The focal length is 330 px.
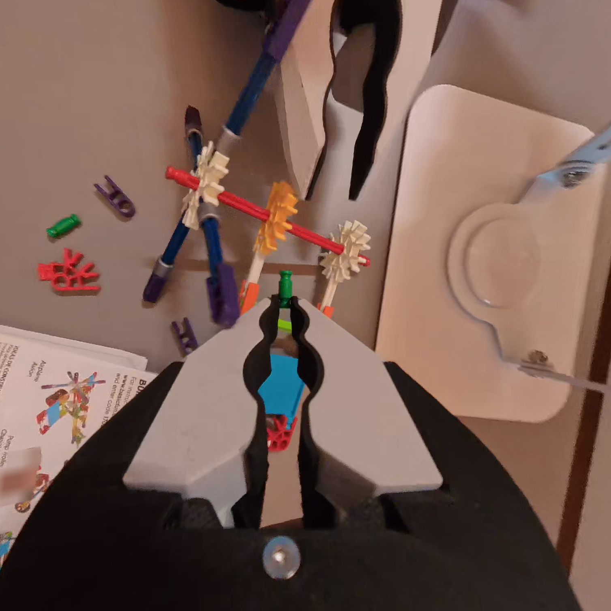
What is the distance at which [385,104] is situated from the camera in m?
0.155

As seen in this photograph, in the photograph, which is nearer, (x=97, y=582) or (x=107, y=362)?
(x=97, y=582)

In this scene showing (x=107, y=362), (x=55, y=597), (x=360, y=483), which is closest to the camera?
(x=55, y=597)

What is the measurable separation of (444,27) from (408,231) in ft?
0.351

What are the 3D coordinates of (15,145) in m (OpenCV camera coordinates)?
(-0.161, -0.088, 0.179)

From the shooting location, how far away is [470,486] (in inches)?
2.47

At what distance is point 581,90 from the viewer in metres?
0.278

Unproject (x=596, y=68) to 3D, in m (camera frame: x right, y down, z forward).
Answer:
(0.221, -0.178, 0.281)

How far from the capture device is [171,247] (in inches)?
6.70

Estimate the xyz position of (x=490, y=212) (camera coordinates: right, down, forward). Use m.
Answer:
(0.130, -0.064, 0.248)

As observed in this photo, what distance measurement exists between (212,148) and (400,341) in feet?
0.549

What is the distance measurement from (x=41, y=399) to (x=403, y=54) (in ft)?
0.786

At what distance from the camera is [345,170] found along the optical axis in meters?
0.229

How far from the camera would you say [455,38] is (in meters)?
0.251

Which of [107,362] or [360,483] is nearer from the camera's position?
[360,483]

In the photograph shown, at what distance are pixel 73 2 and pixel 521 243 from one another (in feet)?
1.036

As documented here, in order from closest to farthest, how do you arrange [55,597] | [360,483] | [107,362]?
[55,597] < [360,483] < [107,362]

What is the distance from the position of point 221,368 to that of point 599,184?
0.330 meters

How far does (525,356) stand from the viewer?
0.255 meters

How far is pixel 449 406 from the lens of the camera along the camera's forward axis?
0.799 ft

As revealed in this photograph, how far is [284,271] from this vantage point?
0.498 ft

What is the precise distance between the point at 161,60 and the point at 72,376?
0.621ft

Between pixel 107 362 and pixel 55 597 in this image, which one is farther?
pixel 107 362
